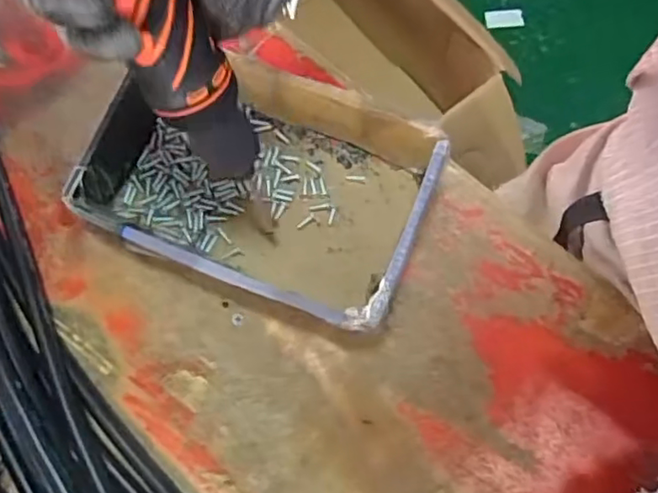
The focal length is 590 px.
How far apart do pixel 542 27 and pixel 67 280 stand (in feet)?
4.167

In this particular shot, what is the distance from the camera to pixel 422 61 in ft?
3.630

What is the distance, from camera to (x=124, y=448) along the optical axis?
36.2cm

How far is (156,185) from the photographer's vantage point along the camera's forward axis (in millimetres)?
396

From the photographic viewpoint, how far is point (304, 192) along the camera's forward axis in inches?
15.46

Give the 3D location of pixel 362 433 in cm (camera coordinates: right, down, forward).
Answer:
(2.0, 11.3, 35.6)

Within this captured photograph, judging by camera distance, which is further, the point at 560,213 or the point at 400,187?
the point at 560,213

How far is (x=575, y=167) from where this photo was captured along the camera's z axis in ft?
1.545

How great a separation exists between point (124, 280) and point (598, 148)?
0.369 metres

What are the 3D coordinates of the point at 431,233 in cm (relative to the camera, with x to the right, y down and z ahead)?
(6.7, -0.9, 38.4)

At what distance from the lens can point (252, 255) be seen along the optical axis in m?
0.382

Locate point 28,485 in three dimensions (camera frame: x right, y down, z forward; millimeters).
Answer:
(-180, 142, 351)

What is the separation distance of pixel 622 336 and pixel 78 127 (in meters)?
0.387

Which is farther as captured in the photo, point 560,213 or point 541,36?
point 541,36

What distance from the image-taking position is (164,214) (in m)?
0.391

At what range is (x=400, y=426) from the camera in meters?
0.356

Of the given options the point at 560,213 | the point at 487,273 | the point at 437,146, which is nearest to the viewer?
the point at 437,146

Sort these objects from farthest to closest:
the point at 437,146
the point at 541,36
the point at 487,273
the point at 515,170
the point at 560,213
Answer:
the point at 541,36
the point at 515,170
the point at 560,213
the point at 487,273
the point at 437,146

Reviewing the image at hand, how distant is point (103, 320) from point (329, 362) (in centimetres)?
14.9

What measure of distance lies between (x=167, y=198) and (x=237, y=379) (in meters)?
0.129

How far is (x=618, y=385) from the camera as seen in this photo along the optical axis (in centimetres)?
35.7

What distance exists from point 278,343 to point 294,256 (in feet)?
0.187
